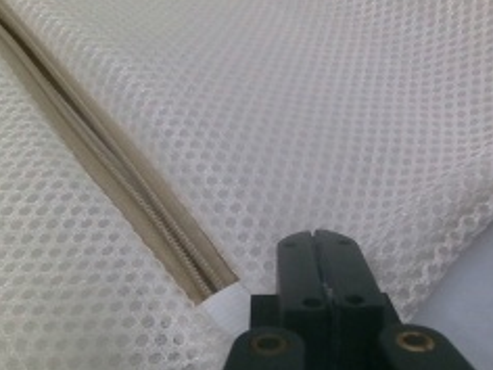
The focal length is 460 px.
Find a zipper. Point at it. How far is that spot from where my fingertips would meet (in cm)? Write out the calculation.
Where the fingertips would meet: at (308, 270), depth ≈ 11.2 cm
Zipper: at (113, 172), depth ≈ 11.6 cm
Forward = object depth - fingertip depth = 11.6 - 11.2 = 0.4 cm
Right of the fingertips ≈ -4.9 cm
Down from the fingertips ≈ -2.5 cm
Distance = √(forward² + right² + down²) = √(0.4² + (-4.9)² + (-2.5)²) = 5.5 cm
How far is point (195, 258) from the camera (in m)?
0.098
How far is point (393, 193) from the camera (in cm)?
11.0
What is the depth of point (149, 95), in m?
0.130
